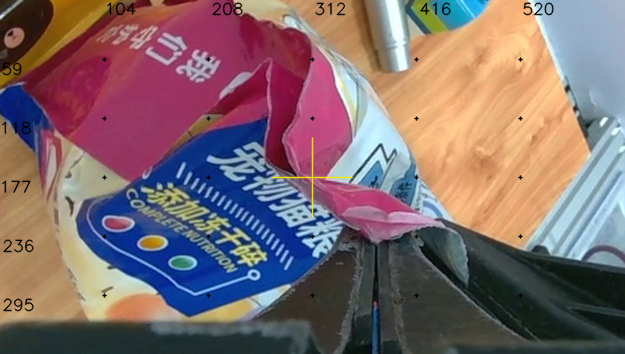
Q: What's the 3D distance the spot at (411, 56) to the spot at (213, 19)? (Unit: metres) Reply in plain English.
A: I'd say 0.265 m.
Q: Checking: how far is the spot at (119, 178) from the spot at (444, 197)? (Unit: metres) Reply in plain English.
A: Roughly 0.360 m.
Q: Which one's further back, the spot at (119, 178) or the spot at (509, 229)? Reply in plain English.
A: The spot at (509, 229).
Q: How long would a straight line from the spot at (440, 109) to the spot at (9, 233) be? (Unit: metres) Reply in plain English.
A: Around 0.351 m, point to point.
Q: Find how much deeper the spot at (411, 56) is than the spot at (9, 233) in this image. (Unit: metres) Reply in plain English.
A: 0.151 m behind.
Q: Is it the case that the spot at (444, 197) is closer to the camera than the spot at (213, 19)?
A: nope
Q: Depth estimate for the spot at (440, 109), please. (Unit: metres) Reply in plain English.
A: It's 0.524 m away.
